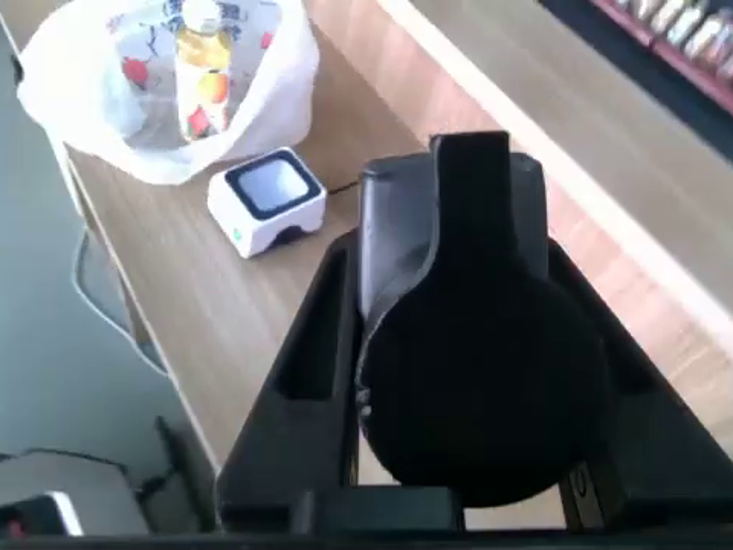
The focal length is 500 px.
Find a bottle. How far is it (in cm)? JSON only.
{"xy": [203, 58], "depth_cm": 57.2}
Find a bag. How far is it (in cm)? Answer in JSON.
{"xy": [98, 93], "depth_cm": 60.7}
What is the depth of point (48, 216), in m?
1.366
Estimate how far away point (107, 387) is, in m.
1.128
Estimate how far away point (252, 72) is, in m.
0.722
